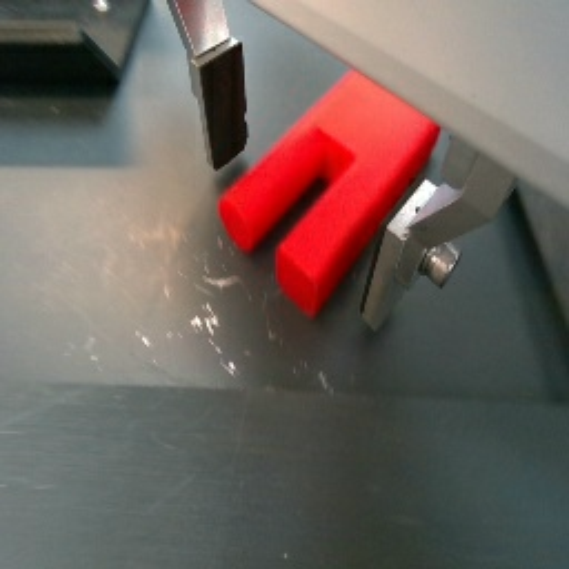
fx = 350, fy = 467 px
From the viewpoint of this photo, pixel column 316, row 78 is 204 mm away.
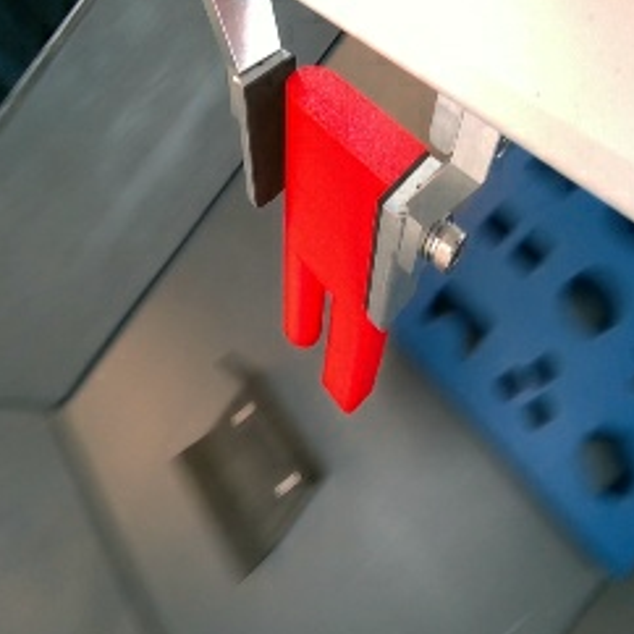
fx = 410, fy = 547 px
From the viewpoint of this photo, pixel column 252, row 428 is 443 mm away.
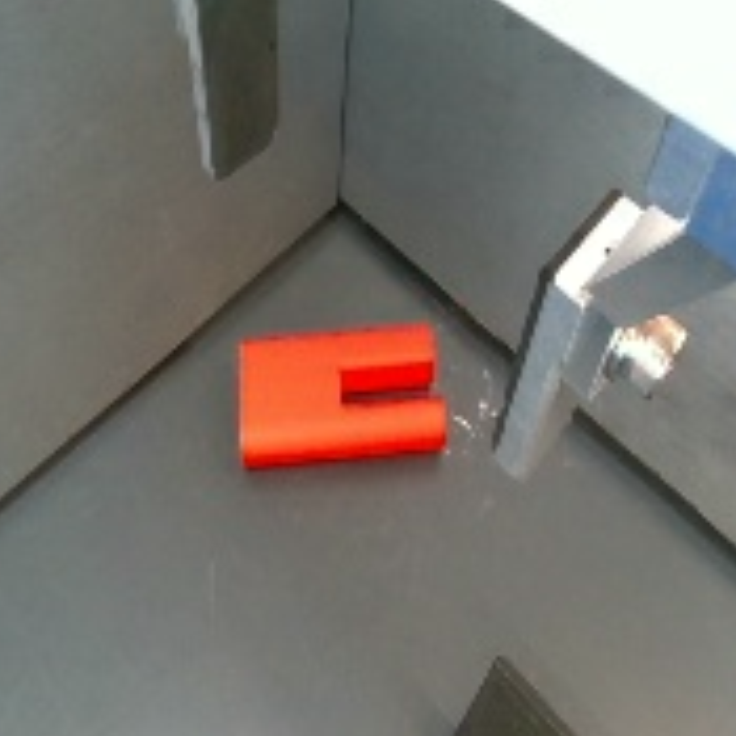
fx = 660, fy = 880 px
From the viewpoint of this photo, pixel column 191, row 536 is 307 mm away.
